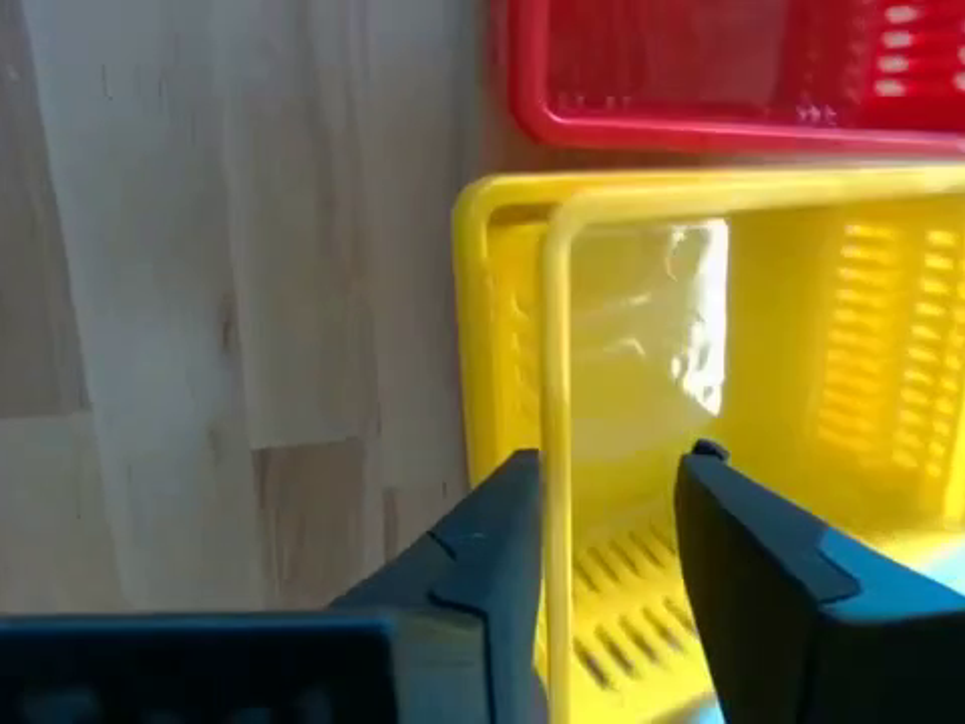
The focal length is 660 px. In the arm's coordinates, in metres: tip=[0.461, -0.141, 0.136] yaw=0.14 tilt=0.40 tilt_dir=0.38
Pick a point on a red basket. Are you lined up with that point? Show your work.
Red basket: pixel (915, 77)
Spot straight below the gripper: (428, 318)
Error right in the picture ≈ 0.199 m
Error up in the picture ≈ 0.090 m
Picture right, in the arm's axes = (cos(yaw), sin(yaw)) = (cos(0.14), sin(0.14)) = (0.990, 0.140)
Picture up, in the arm's axes = (-sin(yaw), cos(yaw)) = (-0.140, 0.990)
Move = error right × picture right + error up × picture up = 0.199 × (0.990, 0.140) + 0.090 × (-0.140, 0.990) = (0.184, 0.117) m
Target = tip + move = (0.461, -0.141) + (0.184, 0.117) = (0.645, -0.024) m
Distance to move = √(0.184² + 0.117²) = 0.218 m
Lined up (within 0.02 m)? 0.218 ≥ 0.02, so no
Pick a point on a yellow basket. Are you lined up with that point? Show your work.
Yellow basket: pixel (773, 312)
Spot straight below the gripper: (428, 318)
Error right in the picture ≈ 0.144 m
Error up in the picture ≈ -0.005 m
Picture right, in the arm's axes = (cos(yaw), sin(yaw)) = (cos(0.14), sin(0.14)) = (0.990, 0.140)
Picture up, in the arm's axes = (-sin(yaw), cos(yaw)) = (-0.140, 0.990)
Move = error right × picture right + error up × picture up = 0.144 × (0.990, 0.140) + (-0.005) × (-0.140, 0.990) = (0.143, 0.015) m
Target = tip + move = (0.461, -0.141) + (0.143, 0.015) = (0.604, -0.126) m
Distance to move = √(0.143² + 0.015²) = 0.144 m
Lined up (within 0.02 m)? 0.144 ≥ 0.02, so no
